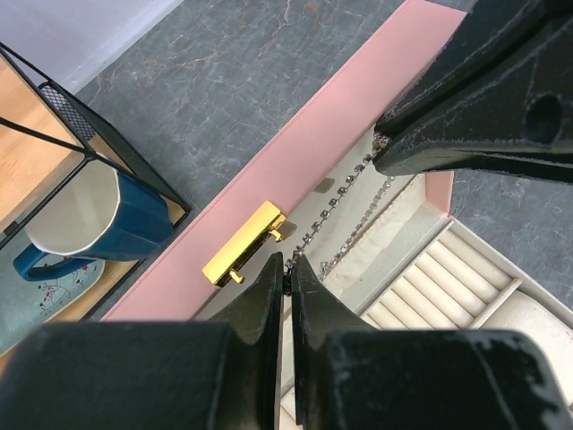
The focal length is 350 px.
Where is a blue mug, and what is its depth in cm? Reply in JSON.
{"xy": [76, 227], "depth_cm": 30.7}
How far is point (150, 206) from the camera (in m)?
0.309
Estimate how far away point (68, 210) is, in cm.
30.3
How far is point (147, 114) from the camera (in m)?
0.427
